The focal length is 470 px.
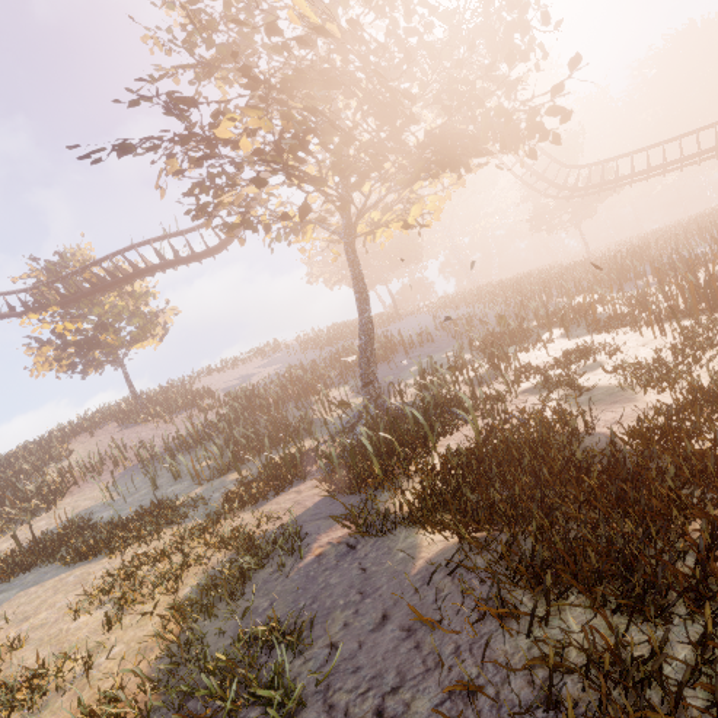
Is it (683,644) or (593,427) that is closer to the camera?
(683,644)

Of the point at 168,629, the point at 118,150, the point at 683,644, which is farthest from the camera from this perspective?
the point at 118,150

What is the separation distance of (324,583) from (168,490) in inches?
430

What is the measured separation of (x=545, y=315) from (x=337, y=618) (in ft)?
47.1

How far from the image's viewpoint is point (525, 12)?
9.95m

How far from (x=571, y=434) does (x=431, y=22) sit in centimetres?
822

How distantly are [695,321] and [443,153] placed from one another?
7696 millimetres

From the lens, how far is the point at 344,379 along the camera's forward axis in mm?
21678

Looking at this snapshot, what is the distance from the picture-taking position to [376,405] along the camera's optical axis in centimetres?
1345

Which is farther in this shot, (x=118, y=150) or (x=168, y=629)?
(x=118, y=150)

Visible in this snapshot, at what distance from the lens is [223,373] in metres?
44.2

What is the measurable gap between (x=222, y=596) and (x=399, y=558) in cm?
278

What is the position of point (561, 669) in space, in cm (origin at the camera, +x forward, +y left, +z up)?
(353, -156, -239)

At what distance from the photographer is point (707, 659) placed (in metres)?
3.12

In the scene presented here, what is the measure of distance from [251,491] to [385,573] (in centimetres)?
601

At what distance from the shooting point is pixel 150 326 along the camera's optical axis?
102ft

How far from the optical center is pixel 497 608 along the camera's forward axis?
4.16m

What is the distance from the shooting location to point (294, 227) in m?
16.6

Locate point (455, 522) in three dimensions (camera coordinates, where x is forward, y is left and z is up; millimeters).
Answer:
(6206, -1298, -2194)

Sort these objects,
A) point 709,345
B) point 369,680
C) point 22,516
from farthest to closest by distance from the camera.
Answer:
point 22,516 > point 709,345 > point 369,680

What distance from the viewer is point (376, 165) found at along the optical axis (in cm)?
1115

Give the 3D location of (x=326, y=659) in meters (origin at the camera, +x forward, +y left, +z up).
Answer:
(4.72, 0.32, -3.06)

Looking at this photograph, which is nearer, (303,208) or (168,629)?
(168,629)
